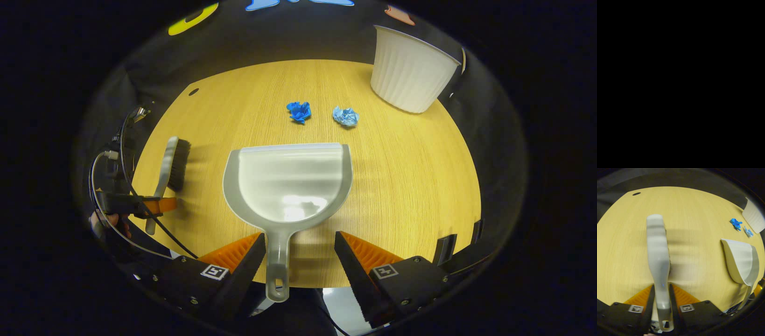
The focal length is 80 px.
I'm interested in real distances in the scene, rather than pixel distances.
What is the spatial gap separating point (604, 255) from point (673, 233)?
0.233 meters

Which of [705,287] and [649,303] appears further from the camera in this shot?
[705,287]

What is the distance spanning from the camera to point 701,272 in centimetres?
18.4

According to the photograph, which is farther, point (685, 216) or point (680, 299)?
point (685, 216)

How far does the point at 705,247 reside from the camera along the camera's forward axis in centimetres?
20.8

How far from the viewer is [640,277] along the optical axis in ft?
0.488

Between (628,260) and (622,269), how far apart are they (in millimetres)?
33

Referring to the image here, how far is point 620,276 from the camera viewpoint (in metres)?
0.135

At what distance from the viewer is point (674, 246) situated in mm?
191

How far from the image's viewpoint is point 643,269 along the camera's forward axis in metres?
0.156

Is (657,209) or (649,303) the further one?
(657,209)

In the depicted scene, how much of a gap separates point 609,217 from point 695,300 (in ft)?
1.448

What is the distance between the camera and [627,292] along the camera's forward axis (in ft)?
0.414

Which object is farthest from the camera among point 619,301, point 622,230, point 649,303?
point 622,230

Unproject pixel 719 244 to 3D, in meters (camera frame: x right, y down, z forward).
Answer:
(0.130, -0.028, 0.224)

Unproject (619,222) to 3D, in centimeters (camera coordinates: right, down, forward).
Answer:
(-21.4, -12.7, 18.0)

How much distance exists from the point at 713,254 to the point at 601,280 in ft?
1.188

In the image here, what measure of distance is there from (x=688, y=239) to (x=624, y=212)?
0.281m

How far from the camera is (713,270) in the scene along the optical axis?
19.2 centimetres

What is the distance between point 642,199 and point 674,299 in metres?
0.432

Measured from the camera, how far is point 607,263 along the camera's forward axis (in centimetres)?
13.4

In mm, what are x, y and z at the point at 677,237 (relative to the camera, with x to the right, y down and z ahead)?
(-8, -46, 201)

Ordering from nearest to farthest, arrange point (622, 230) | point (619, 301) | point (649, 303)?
1. point (649, 303)
2. point (619, 301)
3. point (622, 230)
